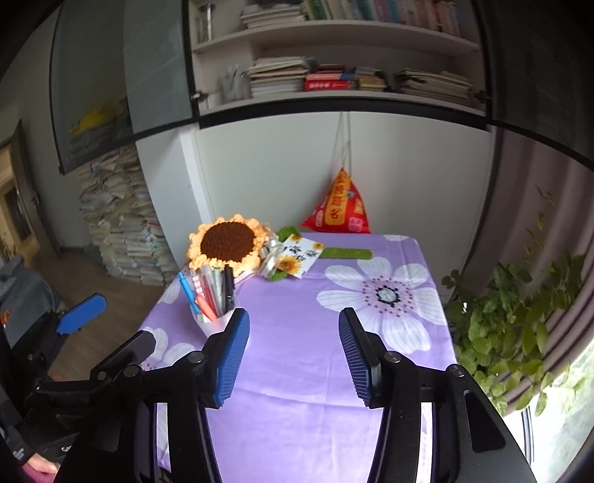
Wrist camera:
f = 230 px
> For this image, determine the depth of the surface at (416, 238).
~78 cm
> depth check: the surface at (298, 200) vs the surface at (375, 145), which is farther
The surface at (298, 200)
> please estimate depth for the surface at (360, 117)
~57 cm
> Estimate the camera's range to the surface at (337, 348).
~33 cm
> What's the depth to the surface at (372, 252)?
~52 cm
